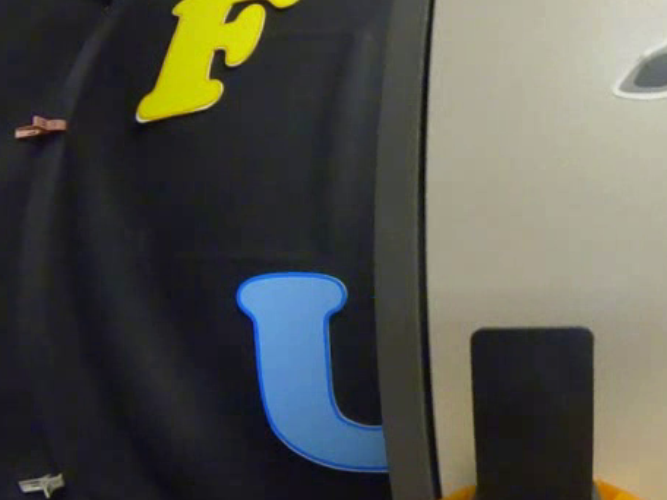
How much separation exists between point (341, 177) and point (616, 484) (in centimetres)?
54.2

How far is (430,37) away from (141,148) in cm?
70.9

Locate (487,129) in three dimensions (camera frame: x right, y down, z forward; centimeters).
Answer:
(5.0, -4.7, 14.8)

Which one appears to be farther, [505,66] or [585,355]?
[505,66]

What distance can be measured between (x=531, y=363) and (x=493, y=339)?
0.037 feet

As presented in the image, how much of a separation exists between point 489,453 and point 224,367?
0.613 metres

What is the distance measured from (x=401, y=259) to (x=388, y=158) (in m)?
0.042

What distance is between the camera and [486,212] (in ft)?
0.475

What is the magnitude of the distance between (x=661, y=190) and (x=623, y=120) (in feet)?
0.100

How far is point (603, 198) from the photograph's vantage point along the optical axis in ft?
0.419

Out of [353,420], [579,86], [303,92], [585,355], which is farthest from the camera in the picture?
[303,92]

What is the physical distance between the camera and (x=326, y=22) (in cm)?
71.3

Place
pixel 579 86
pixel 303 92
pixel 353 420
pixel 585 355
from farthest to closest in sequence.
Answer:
1. pixel 303 92
2. pixel 353 420
3. pixel 579 86
4. pixel 585 355

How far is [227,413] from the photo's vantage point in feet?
2.173

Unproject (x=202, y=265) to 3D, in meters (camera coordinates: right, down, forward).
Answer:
(-0.203, 0.023, 0.702)

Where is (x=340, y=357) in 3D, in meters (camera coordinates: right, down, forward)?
(0.003, 0.146, 0.566)

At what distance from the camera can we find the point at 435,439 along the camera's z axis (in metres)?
0.142

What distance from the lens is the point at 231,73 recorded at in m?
0.749

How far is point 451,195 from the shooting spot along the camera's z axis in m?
0.151

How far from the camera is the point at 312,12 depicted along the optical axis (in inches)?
28.77

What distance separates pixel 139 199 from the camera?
74.3 cm

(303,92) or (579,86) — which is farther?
(303,92)
